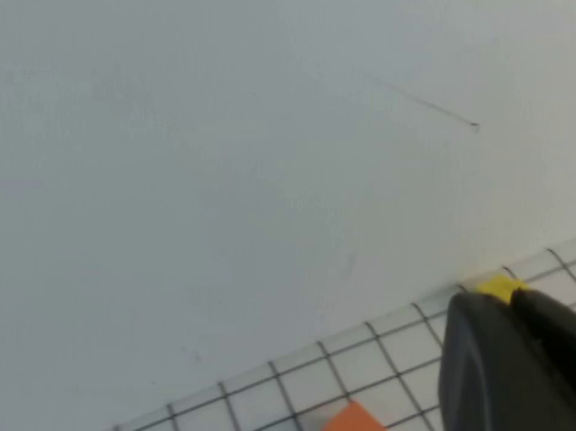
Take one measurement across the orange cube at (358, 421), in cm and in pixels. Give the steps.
Actual size ≈ 3.9 cm
Edge pixels: (329, 421), (378, 421)
Apparent size = 378 - 329 = 49 px
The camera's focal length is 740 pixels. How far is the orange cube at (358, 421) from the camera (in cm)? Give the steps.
Depth = focal length * actual size / apparent size = 740 * 3.9 / 49 = 58.9 cm
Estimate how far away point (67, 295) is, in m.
0.528
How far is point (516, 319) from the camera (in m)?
0.102
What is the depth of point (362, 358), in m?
0.672
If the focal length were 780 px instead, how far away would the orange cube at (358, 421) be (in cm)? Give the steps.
Depth = focal length * actual size / apparent size = 780 * 3.9 / 49 = 62.1 cm
